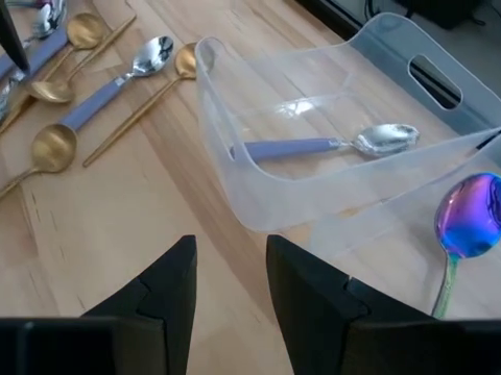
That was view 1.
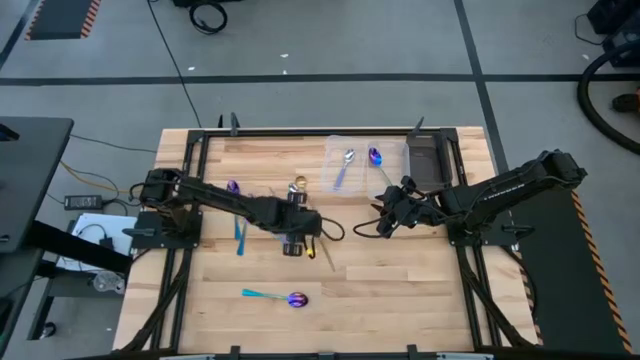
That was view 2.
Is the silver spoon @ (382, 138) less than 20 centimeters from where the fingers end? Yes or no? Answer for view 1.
no
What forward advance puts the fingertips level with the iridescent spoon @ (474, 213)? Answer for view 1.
The iridescent spoon @ (474, 213) is 11.4 centimeters ahead.
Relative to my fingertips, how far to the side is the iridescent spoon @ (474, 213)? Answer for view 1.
Maybe 17.5 centimeters to the right.
